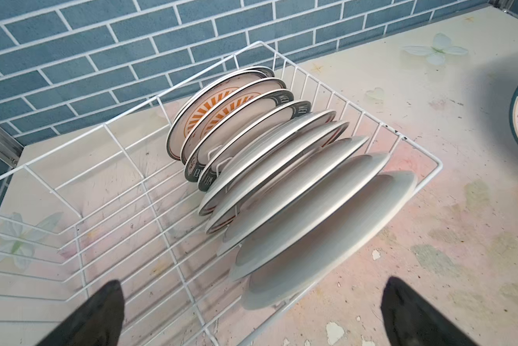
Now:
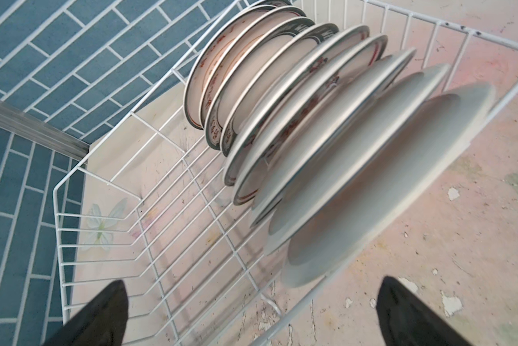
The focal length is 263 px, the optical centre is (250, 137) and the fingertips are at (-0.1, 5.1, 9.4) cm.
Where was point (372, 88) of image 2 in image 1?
[341, 159]
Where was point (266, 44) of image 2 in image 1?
[255, 103]
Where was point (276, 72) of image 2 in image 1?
[260, 128]
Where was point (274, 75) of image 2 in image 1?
[258, 130]
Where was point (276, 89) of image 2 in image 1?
[265, 144]
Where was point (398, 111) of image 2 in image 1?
[356, 180]
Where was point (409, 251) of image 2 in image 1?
[340, 299]
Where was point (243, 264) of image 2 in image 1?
[192, 297]
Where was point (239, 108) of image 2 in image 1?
[224, 151]
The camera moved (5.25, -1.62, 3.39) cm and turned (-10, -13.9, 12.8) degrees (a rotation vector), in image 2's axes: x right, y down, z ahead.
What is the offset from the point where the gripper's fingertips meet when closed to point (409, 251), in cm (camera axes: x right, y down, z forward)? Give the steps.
In image 1: (340, 299)
Lens distortion: small, but non-square pixels can throw off triangulation
Depth: about 26.0 cm
Right of the camera: about 15.7 cm
Down from the camera: about 10.5 cm
Offset = (right, down, depth) - fingertips = (15.7, 10.5, 26.0) - (-0.1, 5.1, 9.4) = (15.8, 5.4, 16.6) cm
Between the fingers? no
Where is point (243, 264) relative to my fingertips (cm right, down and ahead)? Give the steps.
In image 1: (192, 297)
Lens distortion: small, but non-square pixels can throw off triangulation
Depth: about 32.1 cm
Right of the camera: about -0.8 cm
Down from the camera: about 14.4 cm
Offset = (right, down, depth) - fingertips = (-0.8, 14.4, 32.1) - (-0.1, 5.1, 9.4) = (-0.7, 9.3, 22.7) cm
Between the fingers? no
